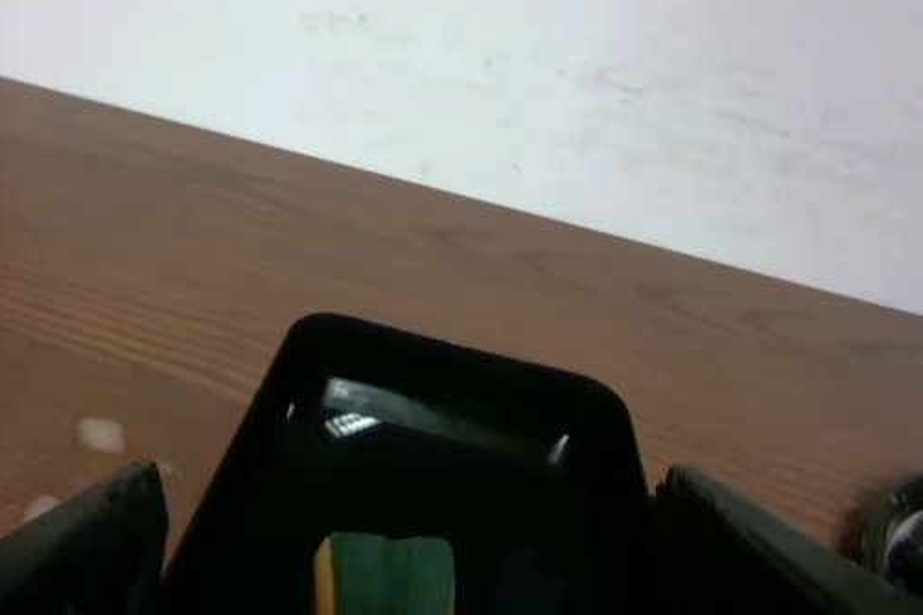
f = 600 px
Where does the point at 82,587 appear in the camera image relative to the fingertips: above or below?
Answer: below
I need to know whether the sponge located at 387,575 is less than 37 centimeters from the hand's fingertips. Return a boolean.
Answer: true
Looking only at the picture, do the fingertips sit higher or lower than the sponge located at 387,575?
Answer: higher
